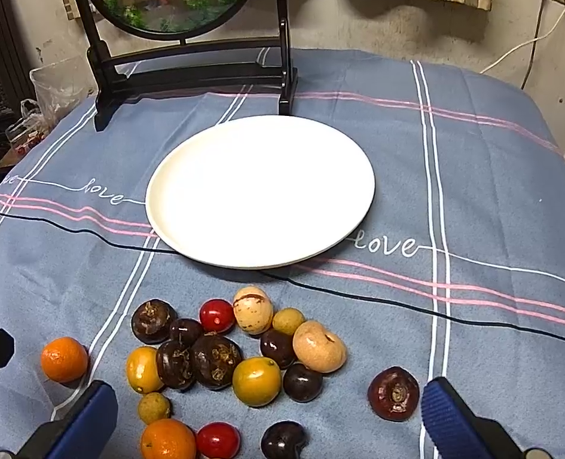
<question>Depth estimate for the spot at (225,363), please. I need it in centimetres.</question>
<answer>27.7 cm</answer>
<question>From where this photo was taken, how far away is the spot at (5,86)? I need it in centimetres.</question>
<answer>120.5 cm</answer>
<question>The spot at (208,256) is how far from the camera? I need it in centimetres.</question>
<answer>35.7 cm</answer>
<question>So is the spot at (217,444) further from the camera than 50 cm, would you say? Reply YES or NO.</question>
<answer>NO</answer>
